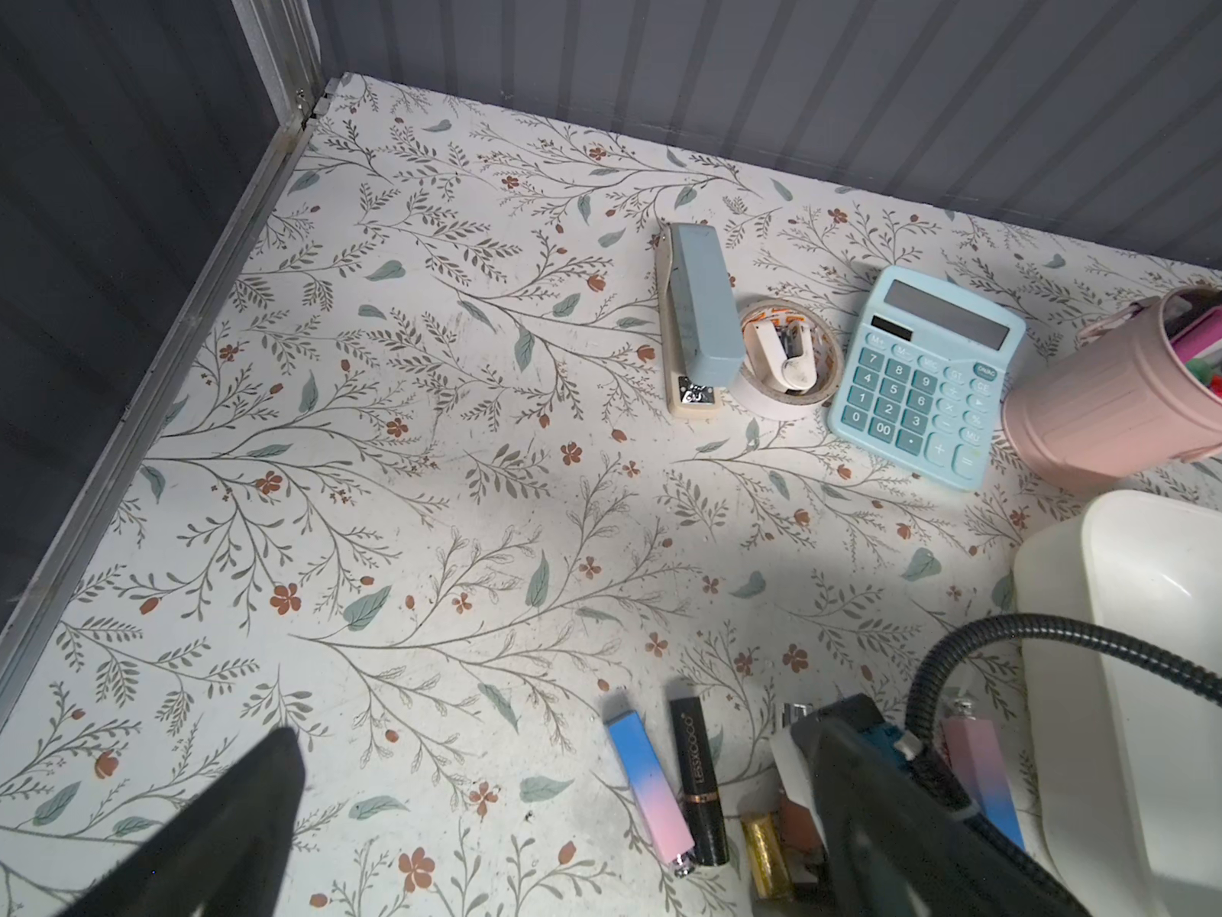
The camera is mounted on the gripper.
> To crop this photo so the gloss tube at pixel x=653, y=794 is cut out but the light blue calculator stays in, which side should be trimmed: right or left?
left
> Would the right arm have the shorter reach to the light blue calculator, if arms stood at the photo's left and right edges?
yes
> Suppose a cable pulls the light blue calculator and the gloss tube toward the lens at the same speed. Does the light blue calculator arrive first?
no
